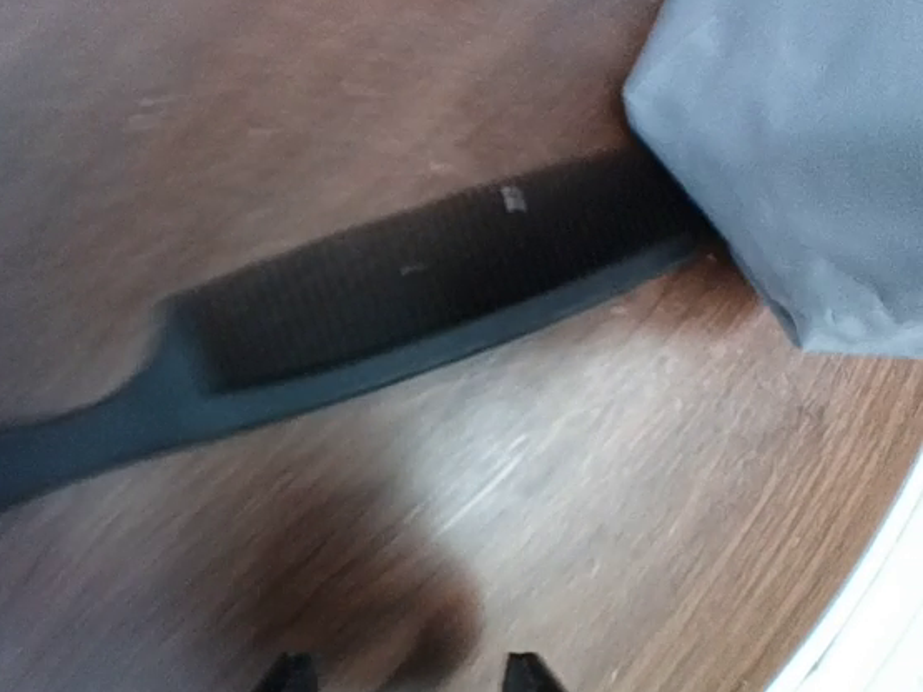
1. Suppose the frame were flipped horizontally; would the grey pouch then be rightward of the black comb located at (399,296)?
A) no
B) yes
A) no
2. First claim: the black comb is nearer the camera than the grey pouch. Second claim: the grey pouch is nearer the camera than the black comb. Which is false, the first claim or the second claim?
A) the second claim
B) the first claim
B) the first claim
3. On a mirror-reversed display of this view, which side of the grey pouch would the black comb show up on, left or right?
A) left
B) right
B) right
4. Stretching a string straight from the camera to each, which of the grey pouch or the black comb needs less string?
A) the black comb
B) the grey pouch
B) the grey pouch
